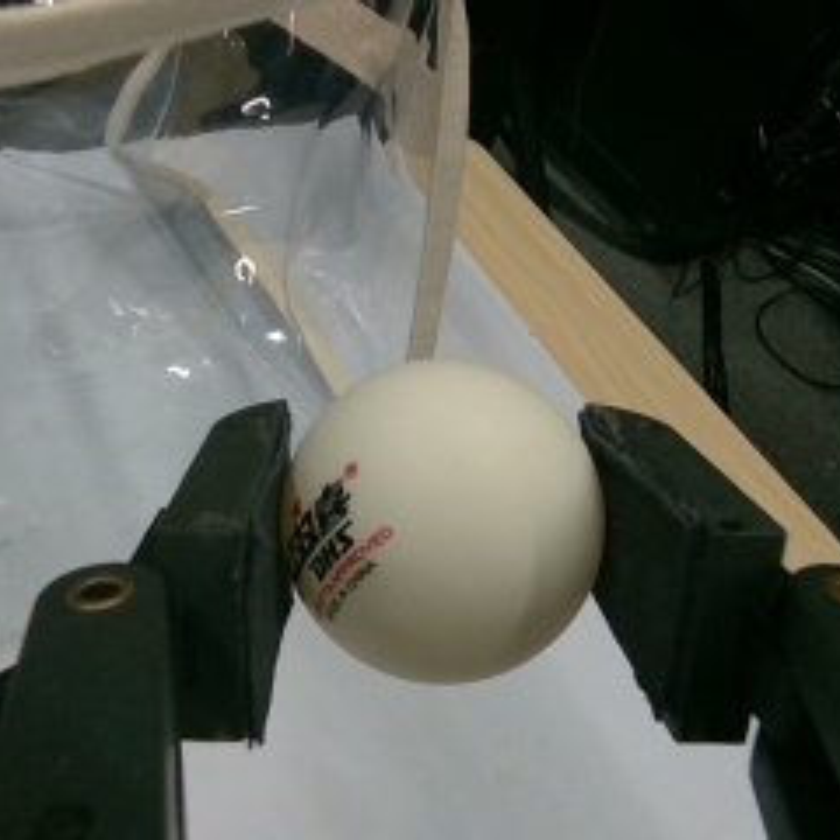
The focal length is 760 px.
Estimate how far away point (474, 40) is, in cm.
133.0
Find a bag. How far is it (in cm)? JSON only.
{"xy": [33, 232], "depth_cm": 37.6}
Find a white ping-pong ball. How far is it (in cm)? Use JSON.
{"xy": [442, 519], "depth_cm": 8.1}
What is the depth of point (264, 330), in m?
0.370
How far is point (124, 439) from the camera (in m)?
0.317
